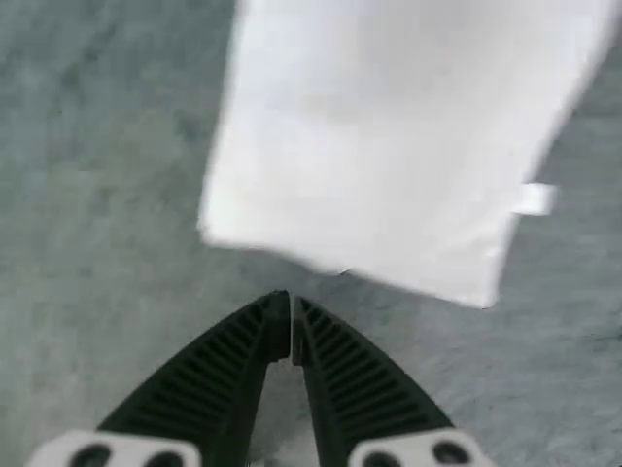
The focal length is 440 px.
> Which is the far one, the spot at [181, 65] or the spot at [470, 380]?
The spot at [470, 380].
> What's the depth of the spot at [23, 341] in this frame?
Approximately 24.9cm.
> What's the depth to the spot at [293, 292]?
Approximately 24.0cm.
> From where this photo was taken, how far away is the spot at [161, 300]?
Approximately 24.1cm.
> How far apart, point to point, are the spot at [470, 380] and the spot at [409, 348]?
Approximately 4.3cm.
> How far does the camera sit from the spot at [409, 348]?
Approximately 25.2cm.
